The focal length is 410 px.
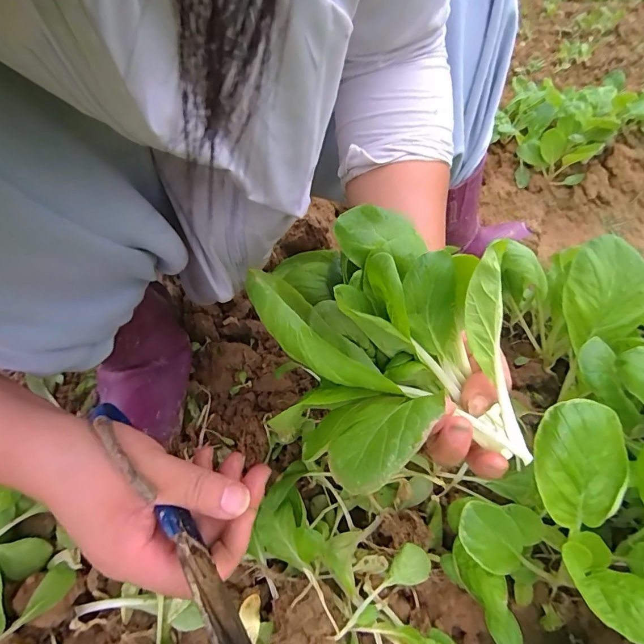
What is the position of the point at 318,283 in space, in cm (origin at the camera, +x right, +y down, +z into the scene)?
(-0.2, -2.2, 23.6)

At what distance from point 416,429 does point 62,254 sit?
17.3cm

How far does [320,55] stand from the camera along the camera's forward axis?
180 mm

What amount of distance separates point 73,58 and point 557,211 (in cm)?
75.9

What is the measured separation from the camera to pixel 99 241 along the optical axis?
0.670 feet

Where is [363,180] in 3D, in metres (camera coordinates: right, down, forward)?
(0.030, -0.102, 0.296)

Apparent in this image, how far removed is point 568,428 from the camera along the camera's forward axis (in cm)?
23.5

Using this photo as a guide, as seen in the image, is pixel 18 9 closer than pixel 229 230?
Yes

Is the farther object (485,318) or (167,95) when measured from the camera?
(485,318)

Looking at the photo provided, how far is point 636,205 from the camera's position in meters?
0.704

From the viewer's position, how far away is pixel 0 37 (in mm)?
122

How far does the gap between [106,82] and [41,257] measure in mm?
81

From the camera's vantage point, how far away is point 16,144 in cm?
15.1

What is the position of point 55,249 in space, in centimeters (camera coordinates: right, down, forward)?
(-11.7, -3.2, 18.1)

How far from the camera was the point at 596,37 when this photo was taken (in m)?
1.106

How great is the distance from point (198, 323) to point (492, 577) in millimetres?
401

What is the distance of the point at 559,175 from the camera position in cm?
74.9

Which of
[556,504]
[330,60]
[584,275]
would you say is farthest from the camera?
[584,275]

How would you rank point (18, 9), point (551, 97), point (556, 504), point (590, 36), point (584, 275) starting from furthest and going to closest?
point (590, 36) > point (551, 97) > point (584, 275) > point (556, 504) > point (18, 9)

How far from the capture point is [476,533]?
257mm

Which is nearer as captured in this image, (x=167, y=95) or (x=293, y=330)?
(x=167, y=95)

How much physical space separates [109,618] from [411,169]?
391mm

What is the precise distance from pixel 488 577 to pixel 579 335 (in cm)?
20.4
